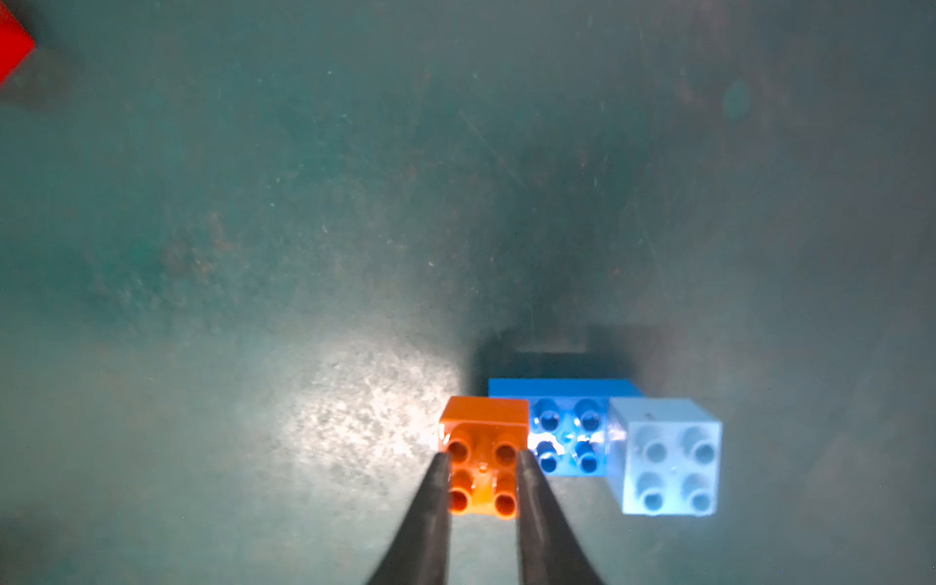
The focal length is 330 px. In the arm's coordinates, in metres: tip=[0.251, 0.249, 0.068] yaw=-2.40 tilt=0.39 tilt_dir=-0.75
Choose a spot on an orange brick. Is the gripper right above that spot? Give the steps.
Orange brick: at (483, 420)
Where the gripper would land: (474, 448)
Error right in the image ≈ 0.003 m
Error up in the image ≈ 0.008 m
Image right, in the arm's axes = (cos(yaw), sin(yaw)) = (cos(-2.40), sin(-2.40)) = (-0.737, -0.675)
Image up, in the arm's axes = (-sin(yaw), cos(yaw)) = (0.675, -0.737)
Move = error right * image right + error up * image up = 0.003 * (-0.737, -0.675) + 0.008 * (0.675, -0.737) = (0.003, -0.008) m
New position = tip + move = (0.251, 0.249) + (0.003, -0.008) = (0.254, 0.241) m
Length of the move = sqrt(0.003^2 + (-0.008)^2) = 0.009 m
Lined up (within 0.02 m)? 0.009 < 0.02, so yes
